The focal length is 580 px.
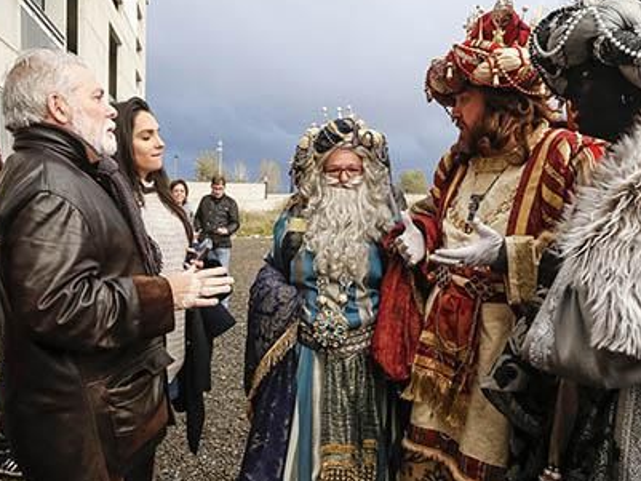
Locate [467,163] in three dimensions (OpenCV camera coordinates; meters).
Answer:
(0.65, -0.34, 2.68)

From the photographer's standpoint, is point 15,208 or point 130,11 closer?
point 15,208

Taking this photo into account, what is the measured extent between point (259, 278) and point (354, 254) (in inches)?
19.9

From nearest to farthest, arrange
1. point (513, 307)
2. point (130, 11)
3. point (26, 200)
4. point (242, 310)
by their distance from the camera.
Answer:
point (26, 200), point (513, 307), point (242, 310), point (130, 11)

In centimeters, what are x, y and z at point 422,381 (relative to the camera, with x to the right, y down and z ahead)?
(43, 61, 253)

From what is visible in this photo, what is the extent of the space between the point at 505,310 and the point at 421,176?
52.8m

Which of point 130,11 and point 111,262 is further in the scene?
point 130,11

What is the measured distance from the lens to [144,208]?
2.94m

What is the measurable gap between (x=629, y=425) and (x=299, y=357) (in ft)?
4.84

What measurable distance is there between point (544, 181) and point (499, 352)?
0.67 meters

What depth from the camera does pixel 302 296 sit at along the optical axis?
274 centimetres

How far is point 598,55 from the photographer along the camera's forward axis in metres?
1.69

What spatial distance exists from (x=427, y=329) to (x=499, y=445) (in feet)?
1.77

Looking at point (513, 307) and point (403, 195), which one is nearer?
point (513, 307)

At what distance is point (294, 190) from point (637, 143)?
1.63 m

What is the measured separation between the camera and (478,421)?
2.34 meters

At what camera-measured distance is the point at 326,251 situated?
106 inches

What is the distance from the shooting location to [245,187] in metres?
51.7

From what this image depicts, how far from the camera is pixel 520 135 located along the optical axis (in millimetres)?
2401

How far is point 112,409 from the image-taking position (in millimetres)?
1846

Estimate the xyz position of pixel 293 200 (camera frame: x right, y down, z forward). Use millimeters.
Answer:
(-140, -193, 2885)

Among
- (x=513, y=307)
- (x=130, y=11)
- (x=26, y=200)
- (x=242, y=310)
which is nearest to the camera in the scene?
(x=26, y=200)

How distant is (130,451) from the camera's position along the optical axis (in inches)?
75.9
